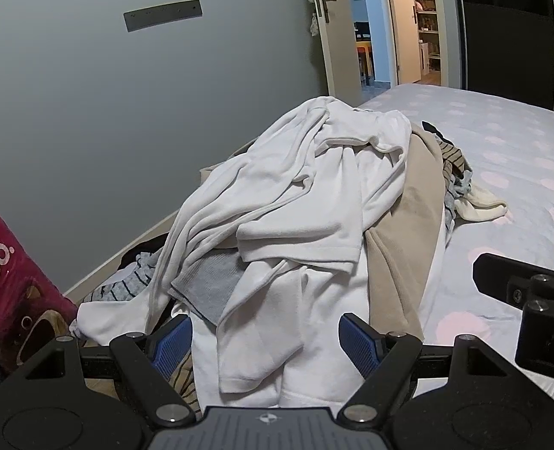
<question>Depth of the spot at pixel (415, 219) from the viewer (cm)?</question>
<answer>The camera is 34.0 cm from the spot at pixel (415, 219).</answer>
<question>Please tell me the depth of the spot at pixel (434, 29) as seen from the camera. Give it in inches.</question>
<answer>119.1 in or so.</answer>
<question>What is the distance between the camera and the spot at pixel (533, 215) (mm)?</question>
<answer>It's 449 mm away.</answer>
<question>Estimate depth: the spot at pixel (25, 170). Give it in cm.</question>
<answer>Roughly 84.4 cm from the viewpoint.</answer>
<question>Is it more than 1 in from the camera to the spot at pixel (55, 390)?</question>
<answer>Yes.</answer>
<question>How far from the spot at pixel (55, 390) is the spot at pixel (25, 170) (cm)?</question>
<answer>Looks like 114.5 cm.</answer>
